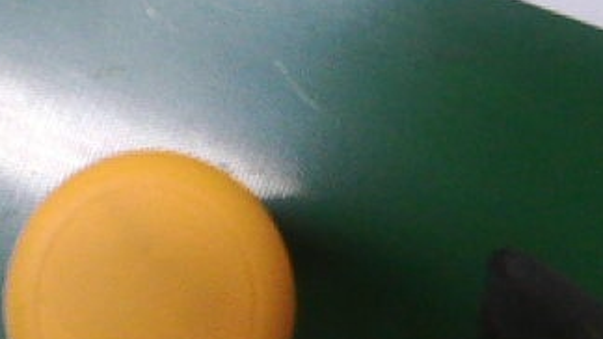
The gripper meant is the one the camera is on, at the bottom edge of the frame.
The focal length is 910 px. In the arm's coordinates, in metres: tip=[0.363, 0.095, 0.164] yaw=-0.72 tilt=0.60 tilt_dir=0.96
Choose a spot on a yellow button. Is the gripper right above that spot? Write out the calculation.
Yellow button: at (151, 284)
Where the gripper would land: (196, 328)
Gap right in the image ≈ -0.005 m
Gap up in the image ≈ 0.006 m
Image right, in the arm's axes = (cos(yaw), sin(yaw)) = (cos(-0.72), sin(-0.72)) = (0.752, -0.659)
Image up, in the arm's axes = (-sin(yaw), cos(yaw)) = (0.659, 0.752)
Move = gap right · image right + gap up · image up = -0.005 · (0.752, -0.659) + 0.006 · (0.659, 0.752) = (0.000, 0.008) m
Target = tip + move = (0.363, 0.095) + (0.000, 0.008) = (0.363, 0.103) m
Distance to move = √(0.000² + 0.008²) = 0.008 m
Lined up (within 0.02 m)? 0.008 < 0.02, so yes
